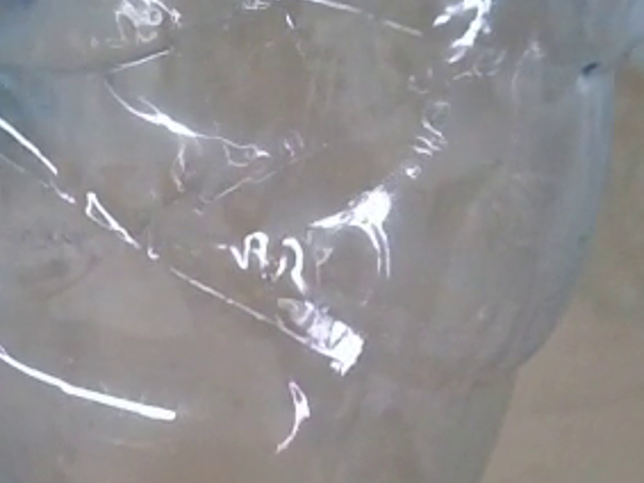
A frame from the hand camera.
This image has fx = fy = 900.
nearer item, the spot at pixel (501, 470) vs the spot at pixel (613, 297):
the spot at pixel (501, 470)
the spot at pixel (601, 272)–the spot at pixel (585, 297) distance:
1.5 cm
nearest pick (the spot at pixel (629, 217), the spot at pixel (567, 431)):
the spot at pixel (567, 431)
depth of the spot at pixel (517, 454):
32.9 cm
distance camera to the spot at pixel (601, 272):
37.9 cm
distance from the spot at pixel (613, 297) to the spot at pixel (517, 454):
8.3 cm
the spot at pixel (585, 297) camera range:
37.1 cm
